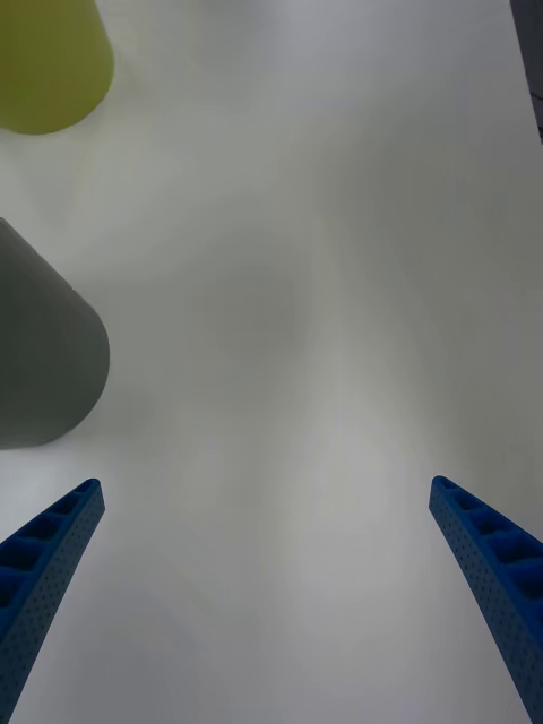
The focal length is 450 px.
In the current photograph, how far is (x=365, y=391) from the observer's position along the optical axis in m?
0.397

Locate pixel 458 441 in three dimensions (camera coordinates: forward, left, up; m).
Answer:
(0.382, -0.163, -0.067)

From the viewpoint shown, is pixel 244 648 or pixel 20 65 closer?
pixel 244 648

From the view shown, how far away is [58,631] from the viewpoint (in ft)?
1.213

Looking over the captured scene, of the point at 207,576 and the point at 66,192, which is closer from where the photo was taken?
the point at 207,576

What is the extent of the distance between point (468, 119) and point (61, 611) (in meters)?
0.604

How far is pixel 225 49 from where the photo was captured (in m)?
0.493

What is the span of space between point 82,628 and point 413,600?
27.5 centimetres

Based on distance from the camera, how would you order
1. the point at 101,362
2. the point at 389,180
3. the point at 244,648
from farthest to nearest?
the point at 389,180 → the point at 101,362 → the point at 244,648

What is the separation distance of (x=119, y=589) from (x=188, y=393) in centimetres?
17.6

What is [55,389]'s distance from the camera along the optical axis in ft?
1.079

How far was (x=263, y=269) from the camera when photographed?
1.414ft

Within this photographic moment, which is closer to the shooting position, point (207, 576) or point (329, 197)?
point (207, 576)

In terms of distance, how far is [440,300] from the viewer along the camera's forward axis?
41.2 cm

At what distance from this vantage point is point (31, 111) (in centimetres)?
45.4

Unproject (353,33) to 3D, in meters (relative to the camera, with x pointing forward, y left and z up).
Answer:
(0.485, -0.093, 0.365)

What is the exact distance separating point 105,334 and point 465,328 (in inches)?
13.17

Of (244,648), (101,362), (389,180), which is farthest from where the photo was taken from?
(389,180)

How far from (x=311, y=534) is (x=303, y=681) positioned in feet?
0.364

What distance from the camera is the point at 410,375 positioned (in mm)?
398

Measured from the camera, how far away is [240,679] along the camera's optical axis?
35.2 cm

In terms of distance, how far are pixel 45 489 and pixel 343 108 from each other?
1.569 feet

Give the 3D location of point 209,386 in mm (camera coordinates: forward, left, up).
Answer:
(408, 55, -20)
